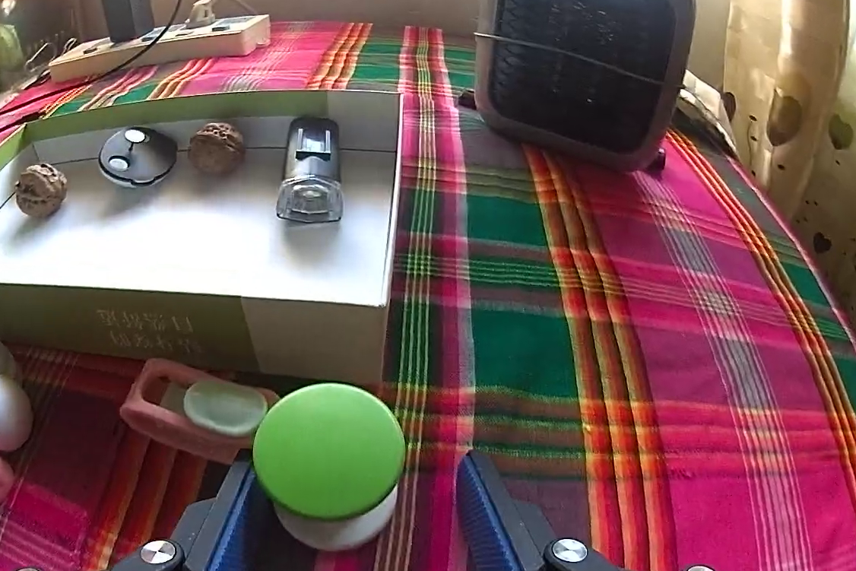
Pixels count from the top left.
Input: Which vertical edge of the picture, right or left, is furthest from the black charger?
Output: right
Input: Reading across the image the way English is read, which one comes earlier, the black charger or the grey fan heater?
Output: the black charger
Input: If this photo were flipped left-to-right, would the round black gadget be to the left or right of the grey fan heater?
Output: right
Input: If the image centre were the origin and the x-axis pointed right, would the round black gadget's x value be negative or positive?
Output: negative
